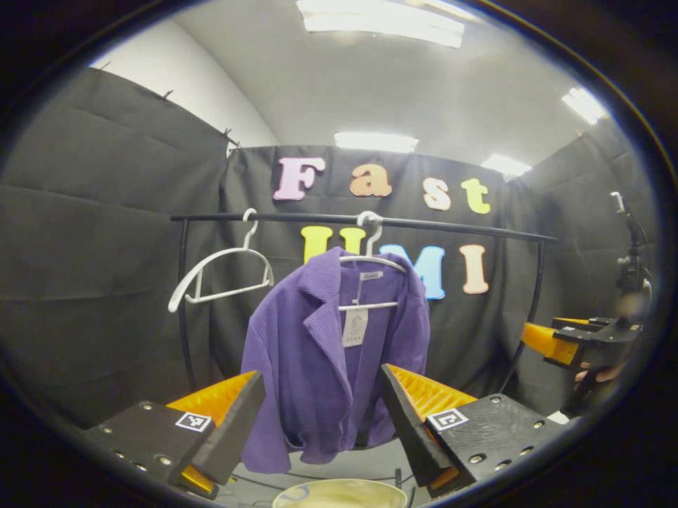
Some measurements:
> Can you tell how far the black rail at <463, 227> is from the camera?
40.6 cm
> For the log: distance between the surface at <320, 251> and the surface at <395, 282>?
78.1 cm
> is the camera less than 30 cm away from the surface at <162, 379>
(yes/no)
No
